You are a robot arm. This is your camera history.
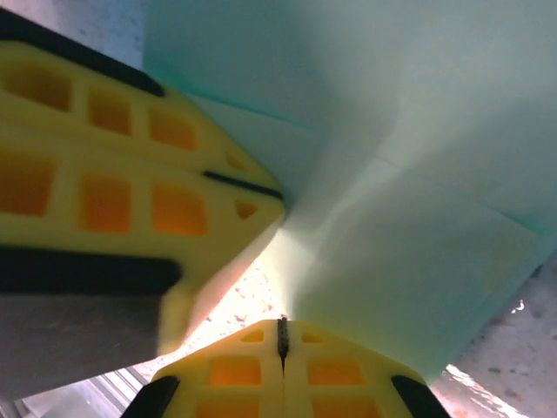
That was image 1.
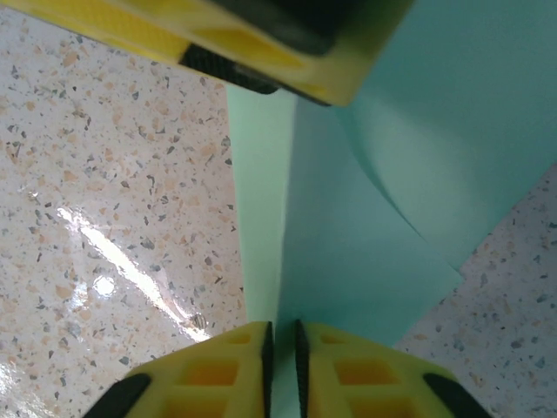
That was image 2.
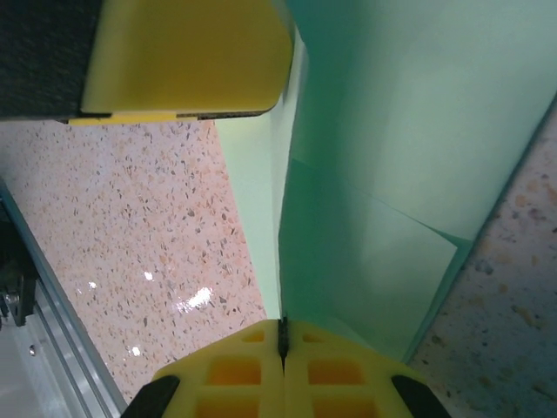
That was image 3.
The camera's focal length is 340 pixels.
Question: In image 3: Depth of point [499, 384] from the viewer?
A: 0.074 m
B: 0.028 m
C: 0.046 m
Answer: A

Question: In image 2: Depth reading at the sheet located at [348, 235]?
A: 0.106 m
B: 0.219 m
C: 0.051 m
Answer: A

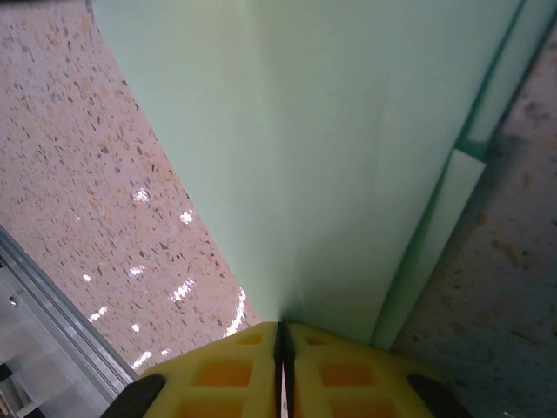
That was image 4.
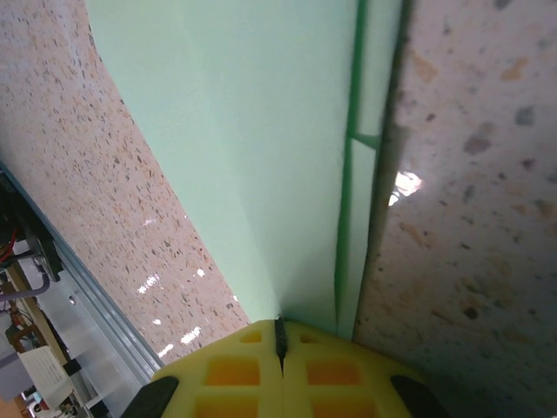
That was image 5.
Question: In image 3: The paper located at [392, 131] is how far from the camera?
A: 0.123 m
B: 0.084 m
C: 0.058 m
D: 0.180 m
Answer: B

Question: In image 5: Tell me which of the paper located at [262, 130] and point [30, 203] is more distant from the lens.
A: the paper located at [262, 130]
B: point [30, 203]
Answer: B

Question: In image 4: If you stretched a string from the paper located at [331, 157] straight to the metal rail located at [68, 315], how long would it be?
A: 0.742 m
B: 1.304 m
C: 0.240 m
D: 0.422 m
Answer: C

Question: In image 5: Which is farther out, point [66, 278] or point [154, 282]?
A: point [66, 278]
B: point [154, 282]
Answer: A

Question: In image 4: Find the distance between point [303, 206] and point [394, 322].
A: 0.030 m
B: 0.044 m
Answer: A

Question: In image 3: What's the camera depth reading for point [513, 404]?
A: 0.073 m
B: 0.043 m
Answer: A

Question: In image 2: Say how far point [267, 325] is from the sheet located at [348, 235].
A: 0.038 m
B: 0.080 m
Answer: A

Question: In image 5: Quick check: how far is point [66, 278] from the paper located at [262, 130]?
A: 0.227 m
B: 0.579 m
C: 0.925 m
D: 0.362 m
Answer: D

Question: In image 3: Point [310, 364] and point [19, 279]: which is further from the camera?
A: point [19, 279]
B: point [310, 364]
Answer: A

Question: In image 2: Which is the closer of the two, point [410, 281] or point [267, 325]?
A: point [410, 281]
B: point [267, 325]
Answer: B

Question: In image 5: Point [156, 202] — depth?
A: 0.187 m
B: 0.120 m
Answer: B

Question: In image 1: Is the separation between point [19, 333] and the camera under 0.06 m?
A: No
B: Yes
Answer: B

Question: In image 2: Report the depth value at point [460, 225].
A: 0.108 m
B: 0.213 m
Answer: A

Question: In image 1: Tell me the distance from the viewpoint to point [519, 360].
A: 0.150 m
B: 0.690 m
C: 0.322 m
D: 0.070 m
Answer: D

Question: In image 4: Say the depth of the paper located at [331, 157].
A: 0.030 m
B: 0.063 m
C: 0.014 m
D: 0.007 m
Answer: B

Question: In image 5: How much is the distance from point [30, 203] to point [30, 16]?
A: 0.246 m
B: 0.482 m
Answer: A

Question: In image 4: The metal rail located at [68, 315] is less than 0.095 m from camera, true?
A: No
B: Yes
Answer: A

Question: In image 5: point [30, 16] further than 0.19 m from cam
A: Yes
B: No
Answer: B

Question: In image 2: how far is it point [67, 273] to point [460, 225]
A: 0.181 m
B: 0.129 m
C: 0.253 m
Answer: B

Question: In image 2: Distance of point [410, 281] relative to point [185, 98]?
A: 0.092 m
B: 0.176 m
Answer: A

